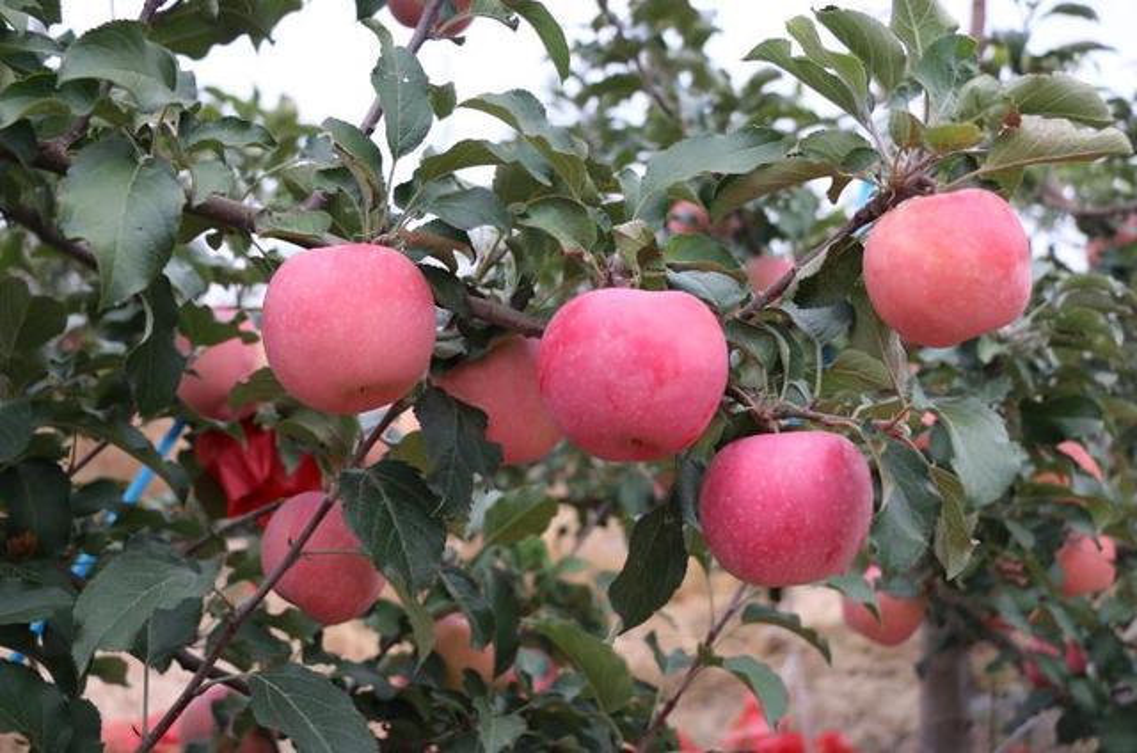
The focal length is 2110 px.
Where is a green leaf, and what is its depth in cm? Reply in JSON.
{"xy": [121, 214], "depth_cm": 92.1}
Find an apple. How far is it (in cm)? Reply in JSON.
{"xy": [633, 372], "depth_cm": 89.2}
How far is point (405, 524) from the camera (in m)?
0.994
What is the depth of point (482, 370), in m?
1.001
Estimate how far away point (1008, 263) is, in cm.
90.6
